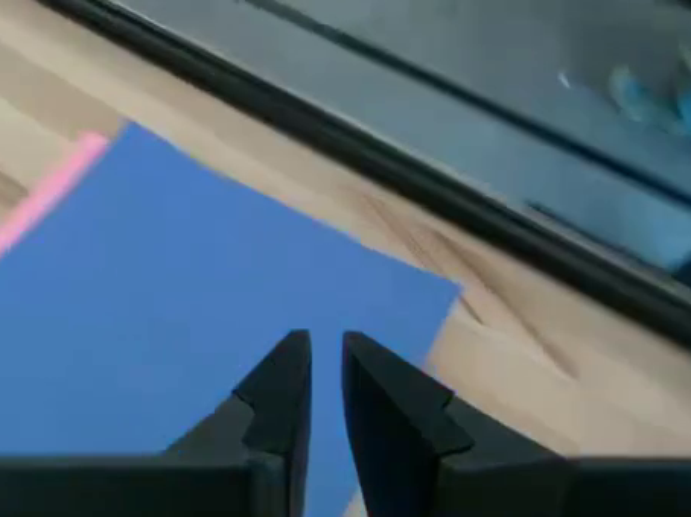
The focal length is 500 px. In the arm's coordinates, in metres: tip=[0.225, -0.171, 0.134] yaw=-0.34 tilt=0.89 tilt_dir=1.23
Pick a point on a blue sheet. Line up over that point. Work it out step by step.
Blue sheet: pixel (151, 304)
Where the gripper would land: (306, 470)
Error right in the image ≈ -0.087 m
Error up in the image ≈ 0.088 m
Image right, in the arm's axes = (cos(yaw), sin(yaw)) = (cos(-0.34), sin(-0.34)) = (0.943, -0.333)
Image up, in the arm's axes = (-sin(yaw), cos(yaw)) = (0.333, 0.943)
Move = error right × image right + error up × image up = -0.087 × (0.943, -0.333) + 0.088 × (0.333, 0.943) = (-0.053, 0.112) m
Target = tip + move = (0.225, -0.171) + (-0.053, 0.112) = (0.172, -0.059) m
Length of the move = √((-0.053)² + 0.112²) = 0.124 m
Lined up to begin with (within 0.02 m)? 0.124 ≥ 0.02, so no
